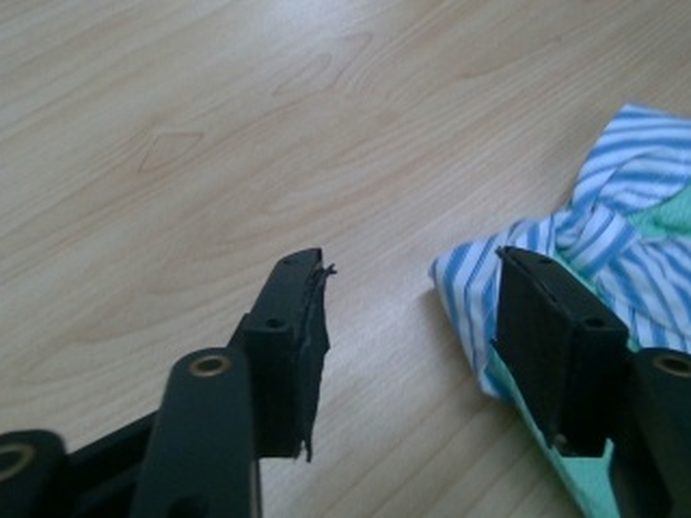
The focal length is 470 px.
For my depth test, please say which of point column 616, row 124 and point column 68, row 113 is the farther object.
Point column 68, row 113 lies farther out.

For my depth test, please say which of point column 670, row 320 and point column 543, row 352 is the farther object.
Point column 670, row 320 lies farther out.

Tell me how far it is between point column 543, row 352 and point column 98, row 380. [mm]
That's roughly 150 mm.

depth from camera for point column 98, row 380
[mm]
It's 165 mm away.

